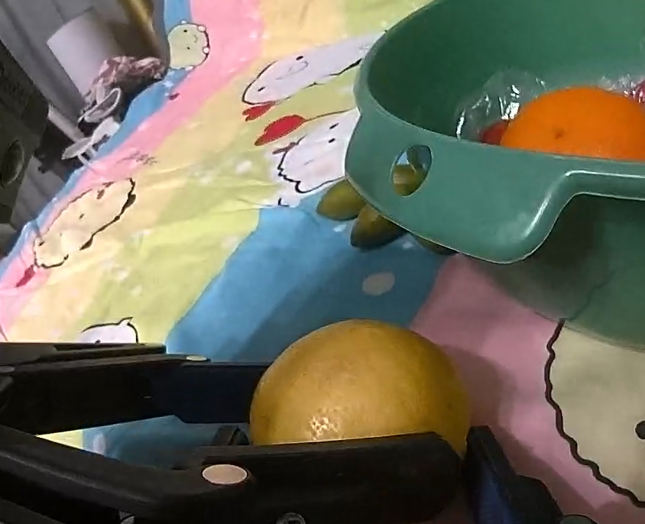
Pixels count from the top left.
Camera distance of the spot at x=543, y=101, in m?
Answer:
about 0.140 m
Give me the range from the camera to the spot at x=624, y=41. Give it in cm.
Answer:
about 18.7 cm
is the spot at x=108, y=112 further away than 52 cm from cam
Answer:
yes
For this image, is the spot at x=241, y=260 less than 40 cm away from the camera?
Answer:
yes
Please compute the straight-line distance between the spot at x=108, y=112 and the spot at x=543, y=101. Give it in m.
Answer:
about 0.781 m
